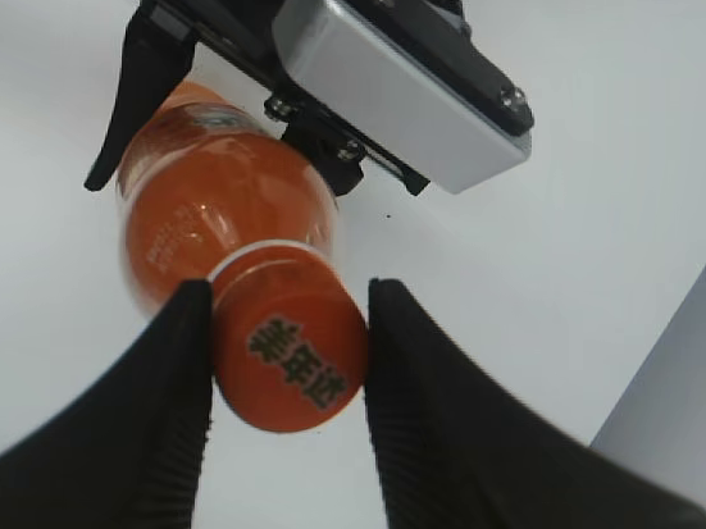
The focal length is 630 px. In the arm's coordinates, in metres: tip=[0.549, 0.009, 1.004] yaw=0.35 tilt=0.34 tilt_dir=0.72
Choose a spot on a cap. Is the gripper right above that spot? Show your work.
Cap: pixel (290, 351)
Spot straight below the gripper: (293, 331)
Offset right in the image ≈ -0.004 m
Offset up in the image ≈ 0.001 m
Image right, in the arm's axes = (cos(yaw), sin(yaw)) = (cos(0.35), sin(0.35)) = (0.939, 0.343)
Image up, in the arm's axes = (-sin(yaw), cos(yaw)) = (-0.343, 0.939)
Move = offset right × image right + offset up × image up = -0.004 × (0.939, 0.343) + 0.001 × (-0.343, 0.939) = (-0.004, 0.000) m
Target = tip + move = (0.549, 0.009) + (-0.004, 0.000) = (0.545, 0.009) m
Length of the move = √((-0.004)² + 0.000²) = 0.004 m
Lined up (within 0.02 m)? 0.004 < 0.02, so yes
